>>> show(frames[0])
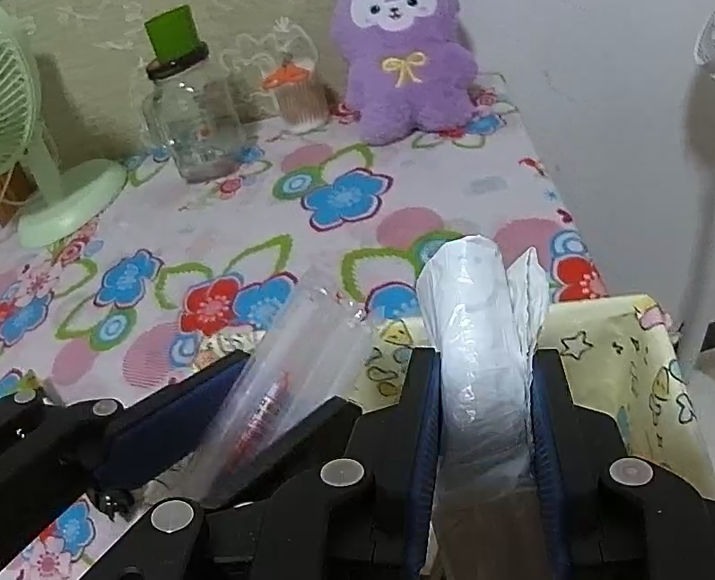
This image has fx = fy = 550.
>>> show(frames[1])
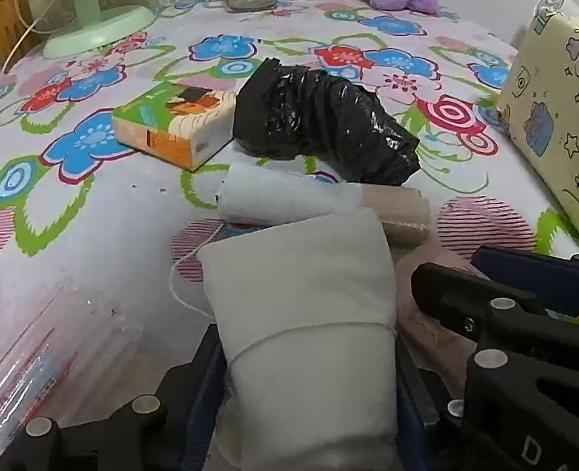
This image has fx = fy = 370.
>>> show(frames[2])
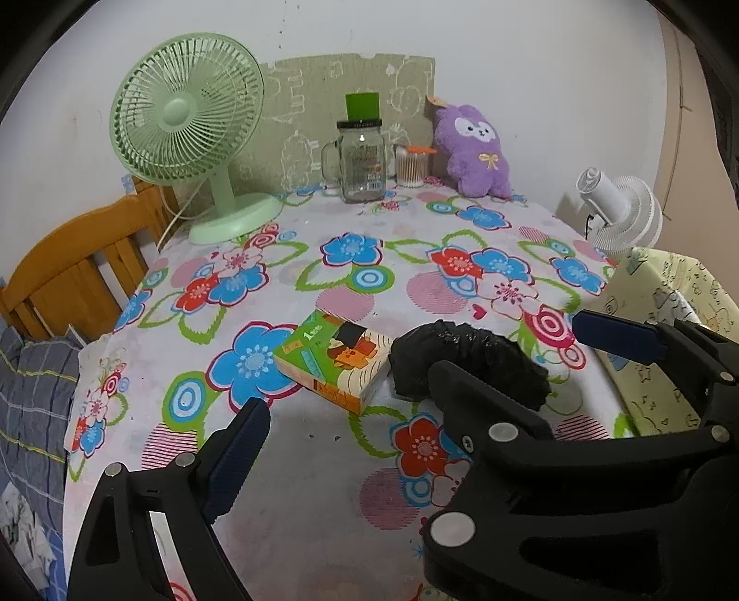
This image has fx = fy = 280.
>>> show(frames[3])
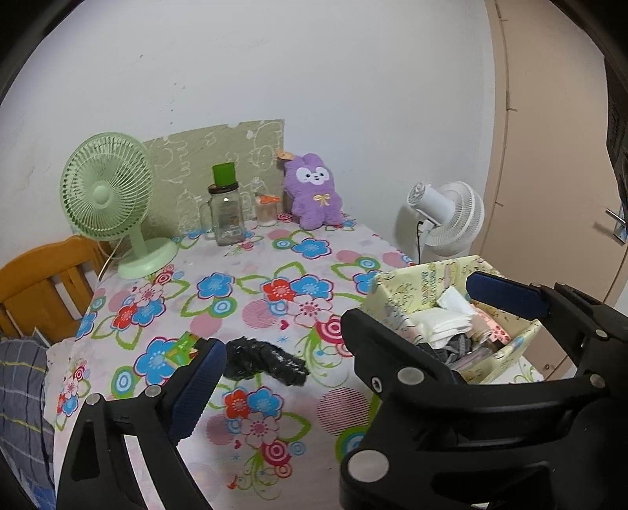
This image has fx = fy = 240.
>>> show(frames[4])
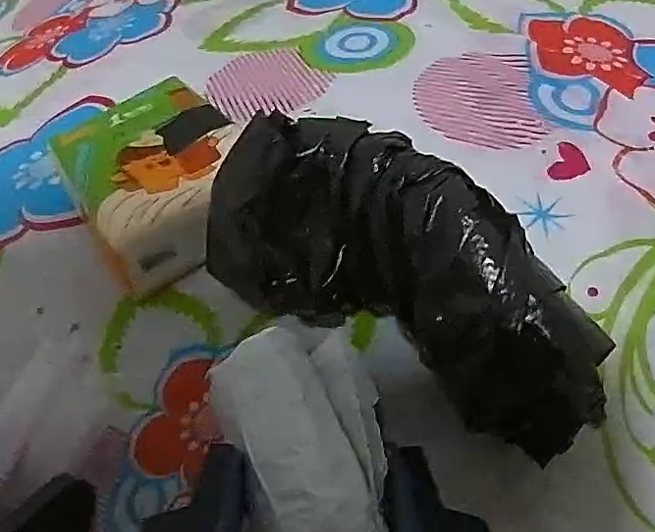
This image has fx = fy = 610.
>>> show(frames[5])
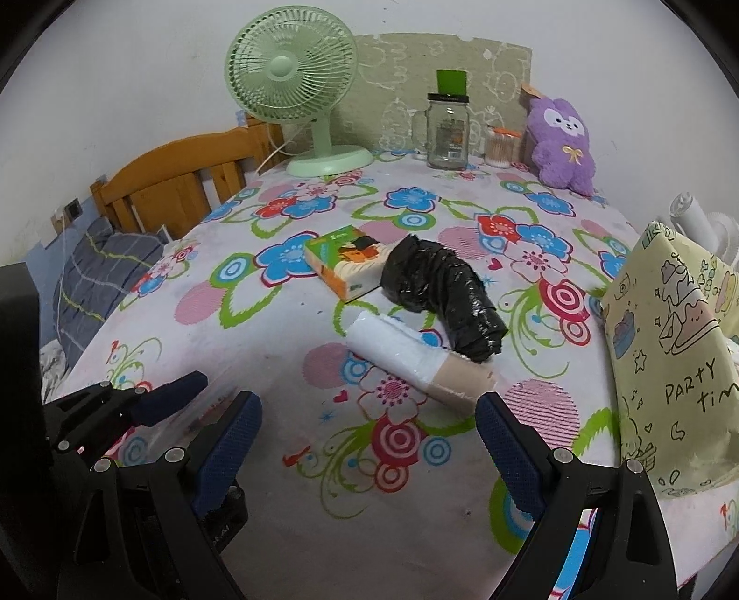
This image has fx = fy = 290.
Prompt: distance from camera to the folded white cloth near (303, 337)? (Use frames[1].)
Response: The distance from the camera to the folded white cloth near (303, 337) is 9 centimetres.

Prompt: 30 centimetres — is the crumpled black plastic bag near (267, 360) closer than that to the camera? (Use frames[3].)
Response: Yep

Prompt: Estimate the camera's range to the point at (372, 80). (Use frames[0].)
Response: The point at (372, 80) has a depth from the camera of 53 centimetres.

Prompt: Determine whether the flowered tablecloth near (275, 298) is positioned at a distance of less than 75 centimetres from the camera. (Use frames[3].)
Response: Yep

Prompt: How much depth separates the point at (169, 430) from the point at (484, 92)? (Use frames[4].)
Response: The difference in camera distance, the point at (484, 92) minus the point at (169, 430), is 7 centimetres.

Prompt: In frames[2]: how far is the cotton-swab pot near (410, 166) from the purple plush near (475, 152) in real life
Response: Going straight from the purple plush near (475, 152) to the cotton-swab pot near (410, 166) covers 13 centimetres.

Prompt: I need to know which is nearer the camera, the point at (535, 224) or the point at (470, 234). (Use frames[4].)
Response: Comparing the point at (535, 224) and the point at (470, 234), the smaller distance from the camera belongs to the point at (470, 234).

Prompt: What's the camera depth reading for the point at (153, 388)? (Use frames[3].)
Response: In camera coordinates, the point at (153, 388) has a depth of 7 centimetres.

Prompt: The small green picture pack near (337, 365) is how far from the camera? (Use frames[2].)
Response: Looking through the camera, the small green picture pack near (337, 365) is about 18 centimetres away.

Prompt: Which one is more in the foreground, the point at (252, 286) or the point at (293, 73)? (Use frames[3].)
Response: Between the point at (252, 286) and the point at (293, 73), the one more in the foreground is the point at (252, 286).

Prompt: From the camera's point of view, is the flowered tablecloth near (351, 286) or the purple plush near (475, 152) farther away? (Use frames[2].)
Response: Of the purple plush near (475, 152) and the flowered tablecloth near (351, 286), the more remote from the camera is the purple plush.

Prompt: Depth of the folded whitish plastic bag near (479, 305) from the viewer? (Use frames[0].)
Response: The folded whitish plastic bag near (479, 305) appears at a camera distance of 12 centimetres.

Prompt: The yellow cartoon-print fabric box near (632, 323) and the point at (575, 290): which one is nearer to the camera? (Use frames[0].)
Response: Of the yellow cartoon-print fabric box near (632, 323) and the point at (575, 290), nearest the camera position is the yellow cartoon-print fabric box near (632, 323).

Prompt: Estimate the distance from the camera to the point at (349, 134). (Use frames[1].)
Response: The camera is separated from the point at (349, 134) by 18 centimetres.

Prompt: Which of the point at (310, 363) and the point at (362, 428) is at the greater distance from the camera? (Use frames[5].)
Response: Between the point at (310, 363) and the point at (362, 428), the greater distance from the camera belongs to the point at (310, 363).

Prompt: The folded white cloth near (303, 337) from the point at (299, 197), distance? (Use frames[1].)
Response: Taking depth into account, the folded white cloth near (303, 337) and the point at (299, 197) are 8 centimetres apart.

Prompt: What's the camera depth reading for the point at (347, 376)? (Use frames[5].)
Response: The camera sees the point at (347, 376) at a depth of 18 centimetres.

